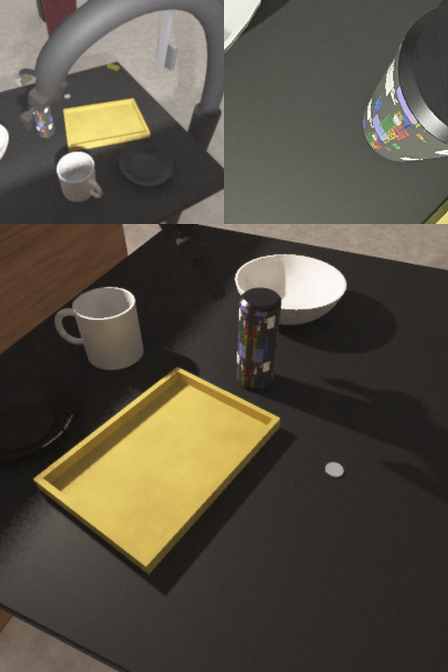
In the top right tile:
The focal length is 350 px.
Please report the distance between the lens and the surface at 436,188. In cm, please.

23.3cm

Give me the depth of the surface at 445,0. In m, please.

0.257m

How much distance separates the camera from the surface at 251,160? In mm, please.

234mm

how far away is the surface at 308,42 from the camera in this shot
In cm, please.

24.9cm

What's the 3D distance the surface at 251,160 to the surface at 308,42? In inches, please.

3.6in

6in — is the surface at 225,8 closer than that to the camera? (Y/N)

N

